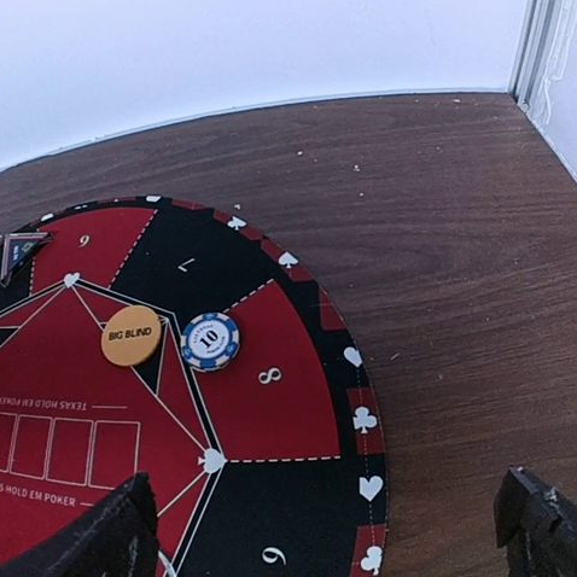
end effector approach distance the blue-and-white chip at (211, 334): 16 centimetres
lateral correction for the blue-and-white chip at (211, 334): left
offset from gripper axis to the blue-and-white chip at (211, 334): 7 centimetres left, 5 centimetres down
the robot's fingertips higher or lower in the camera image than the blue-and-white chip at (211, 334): lower
